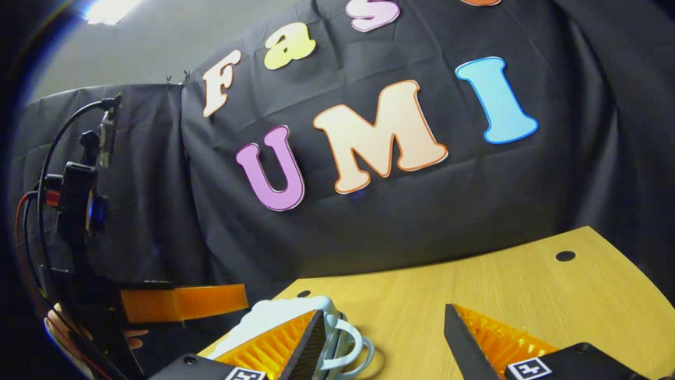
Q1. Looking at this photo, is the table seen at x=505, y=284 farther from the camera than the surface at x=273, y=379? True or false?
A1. true

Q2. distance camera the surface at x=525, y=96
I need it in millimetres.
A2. roughly 529 millimetres

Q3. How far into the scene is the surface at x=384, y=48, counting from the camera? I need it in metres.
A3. roughly 0.718 metres

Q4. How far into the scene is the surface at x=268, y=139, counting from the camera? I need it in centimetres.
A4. roughly 89.4 centimetres

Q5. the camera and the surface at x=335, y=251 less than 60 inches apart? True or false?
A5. true

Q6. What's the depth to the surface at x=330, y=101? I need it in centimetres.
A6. roughly 80.7 centimetres

